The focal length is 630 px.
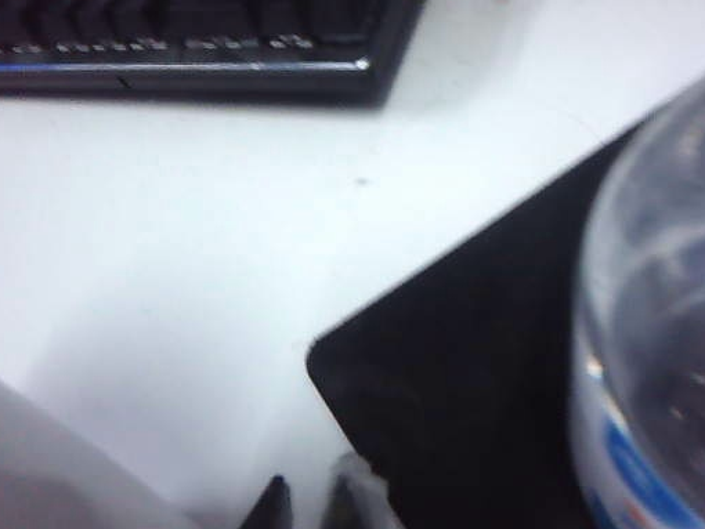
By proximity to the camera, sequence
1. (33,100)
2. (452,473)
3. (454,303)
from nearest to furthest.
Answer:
(452,473), (454,303), (33,100)

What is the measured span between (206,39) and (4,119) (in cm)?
12.4

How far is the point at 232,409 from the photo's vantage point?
17.6cm

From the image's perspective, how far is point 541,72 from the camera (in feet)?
0.730

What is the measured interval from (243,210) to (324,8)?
73 millimetres

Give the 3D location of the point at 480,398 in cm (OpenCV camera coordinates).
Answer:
(3.2, 3.3, 15.8)

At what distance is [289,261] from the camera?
0.658 ft

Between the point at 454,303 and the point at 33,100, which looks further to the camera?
the point at 33,100

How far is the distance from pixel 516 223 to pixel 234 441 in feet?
0.331

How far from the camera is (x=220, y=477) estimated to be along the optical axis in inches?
6.51

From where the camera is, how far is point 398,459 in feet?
0.507

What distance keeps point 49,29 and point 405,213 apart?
0.545 ft

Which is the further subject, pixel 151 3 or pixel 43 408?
pixel 151 3

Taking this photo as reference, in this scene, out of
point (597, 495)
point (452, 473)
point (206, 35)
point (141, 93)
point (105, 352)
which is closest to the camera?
point (597, 495)

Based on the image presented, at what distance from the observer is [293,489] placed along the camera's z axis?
0.521 feet

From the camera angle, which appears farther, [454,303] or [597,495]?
[454,303]

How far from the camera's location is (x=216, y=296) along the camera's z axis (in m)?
0.200

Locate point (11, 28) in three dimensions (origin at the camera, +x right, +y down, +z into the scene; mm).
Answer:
(-139, -96, 257)

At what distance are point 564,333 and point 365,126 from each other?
108 mm

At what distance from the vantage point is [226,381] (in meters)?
0.181

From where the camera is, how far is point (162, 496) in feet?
0.547

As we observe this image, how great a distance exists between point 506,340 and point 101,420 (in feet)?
0.382

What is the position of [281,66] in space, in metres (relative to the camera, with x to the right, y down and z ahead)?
(-0.024, -0.068, 0.214)
